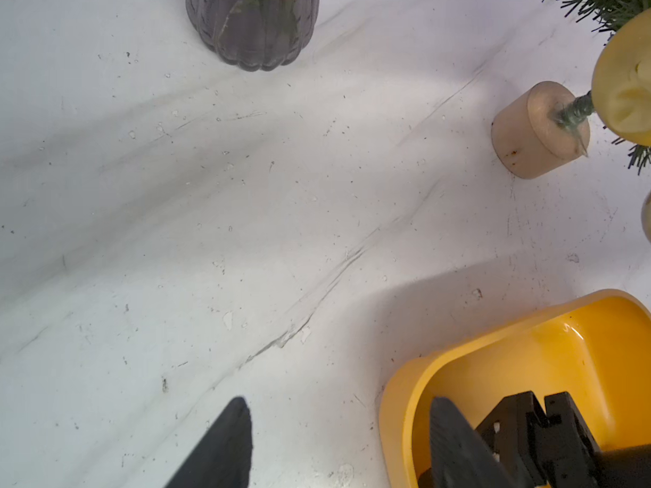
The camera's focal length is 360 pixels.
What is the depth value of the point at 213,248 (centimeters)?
26.5
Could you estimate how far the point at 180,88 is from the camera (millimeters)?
279
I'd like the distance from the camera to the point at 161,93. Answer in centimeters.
27.4
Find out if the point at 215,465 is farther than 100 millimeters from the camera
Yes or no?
no
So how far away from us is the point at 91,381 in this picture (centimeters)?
23.4
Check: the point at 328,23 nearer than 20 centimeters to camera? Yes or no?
no
